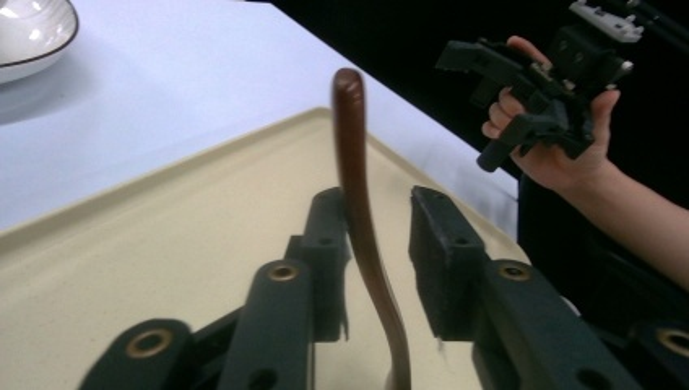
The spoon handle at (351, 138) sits 7.9 centimeters from the camera.
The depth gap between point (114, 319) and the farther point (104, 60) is 12.4 centimeters.
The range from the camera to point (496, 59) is 30.8 centimeters.
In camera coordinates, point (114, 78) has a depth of 26.2 centimeters.
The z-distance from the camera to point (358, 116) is 7.7 centimeters.
